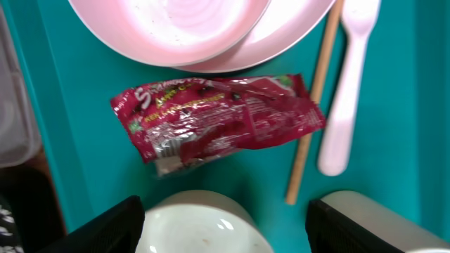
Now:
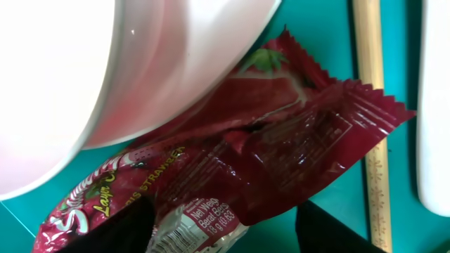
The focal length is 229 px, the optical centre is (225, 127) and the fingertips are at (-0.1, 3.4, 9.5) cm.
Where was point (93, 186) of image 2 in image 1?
[173, 87]
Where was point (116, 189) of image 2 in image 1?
[176, 96]
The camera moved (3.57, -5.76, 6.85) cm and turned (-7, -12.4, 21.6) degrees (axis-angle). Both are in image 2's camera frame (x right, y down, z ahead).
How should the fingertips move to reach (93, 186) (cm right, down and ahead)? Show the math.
In image 1: (173, 87)
Lens distortion: small
Without the rotation = (173, 87) rotated by (7, 12.4, -21.6) degrees = (206, 73)
Parallax in x = 206 − 93 = 113 px
Pixels from centre = 206 − 225 = -19 px
Depth = (focal length × move right − pixels from centre × move ahead) ÷ parallax = (229 × 3.57 − (-19) × 6.85) ÷ 113 = (817.53 − (-130.15)) ÷ 113 = 947.68 ÷ 113 = 8.4 cm
Right of the camera = (x − centre x) × depth ÷ focal length = (93 − 225) × 8.4 ÷ 229 = -4.8 cm
Down from the camera = (y − centre y) × depth ÷ focal length = (186 − 127) × 8.4 ÷ 229 = 2.2 cm
Offset = (right, down, depth) − fingertips = (-4.8, 2.2, 8.4) − (-0.1, 3.4, 9.5) = (-4.7, -1.2, -1.1) cm
Between the fingers? maybe
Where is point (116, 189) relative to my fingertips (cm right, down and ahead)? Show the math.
In image 1: (176, 96)
Lens distortion: small
Without the rotation = (176, 96) rotated by (7, 12.4, -21.6) degrees = (212, 80)
Parallax in y = 80 − 189 = -109 px
Pixels from centre = 80 − 127 = -47 px
Depth = (focal length × move down − pixels from centre × move ahead) ÷ parallax = (229 × (-5.76) − (-47) × 6.85) ÷ (-109) = (-1319.04 − (-321.95)) ÷ (-109) = -997.09 ÷ (-109) = 9.1 cm
Right of the camera = (x − centre x) × depth ÷ focal length = (116 − 225) × 9.1 ÷ 229 = -4.3 cm
Down from the camera = (y − centre y) × depth ÷ focal length = (189 − 127) × 9.1 ÷ 229 = 2.5 cm
Offset = (right, down, depth) − fingertips = (-4.3, 2.5, 9.1) − (-0.1, 3.4, 9.5) = (-4.2, -0.9, -0.4) cm
Between the fingers? maybe
